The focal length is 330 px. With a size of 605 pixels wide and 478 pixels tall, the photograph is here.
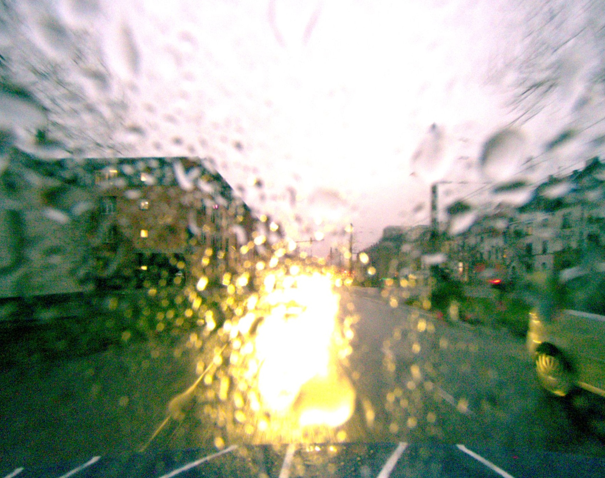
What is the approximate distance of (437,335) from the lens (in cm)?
868

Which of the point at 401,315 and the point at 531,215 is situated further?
the point at 531,215

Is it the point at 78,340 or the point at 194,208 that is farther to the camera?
the point at 194,208

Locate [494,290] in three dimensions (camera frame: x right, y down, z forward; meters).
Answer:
(15.82, 4.37, 27.34)

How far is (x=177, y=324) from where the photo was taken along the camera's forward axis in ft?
29.8

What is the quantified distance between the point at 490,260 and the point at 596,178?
27471 millimetres

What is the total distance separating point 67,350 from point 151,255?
32.1m

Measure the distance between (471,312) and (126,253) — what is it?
1372 inches

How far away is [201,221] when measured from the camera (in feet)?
120

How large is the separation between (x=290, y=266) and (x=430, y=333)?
6508 millimetres

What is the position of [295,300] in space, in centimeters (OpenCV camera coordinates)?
(-32, 266, 1377)

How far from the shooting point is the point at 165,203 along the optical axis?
36.0 meters

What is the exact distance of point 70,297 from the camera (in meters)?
15.8

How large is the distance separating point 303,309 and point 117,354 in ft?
31.3

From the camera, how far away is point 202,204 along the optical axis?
125 ft

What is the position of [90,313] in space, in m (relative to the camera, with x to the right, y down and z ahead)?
(-8.13, 2.86, 12.01)

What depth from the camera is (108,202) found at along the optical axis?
36.5 metres

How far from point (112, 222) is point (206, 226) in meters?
10.1

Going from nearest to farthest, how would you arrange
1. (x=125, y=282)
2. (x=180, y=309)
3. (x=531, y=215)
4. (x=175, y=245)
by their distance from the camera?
(x=180, y=309) < (x=125, y=282) < (x=175, y=245) < (x=531, y=215)

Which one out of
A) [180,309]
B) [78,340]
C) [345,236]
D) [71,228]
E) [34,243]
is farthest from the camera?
[345,236]

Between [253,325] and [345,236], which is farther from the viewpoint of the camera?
[345,236]

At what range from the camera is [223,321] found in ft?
35.8

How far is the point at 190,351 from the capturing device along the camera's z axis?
267 inches
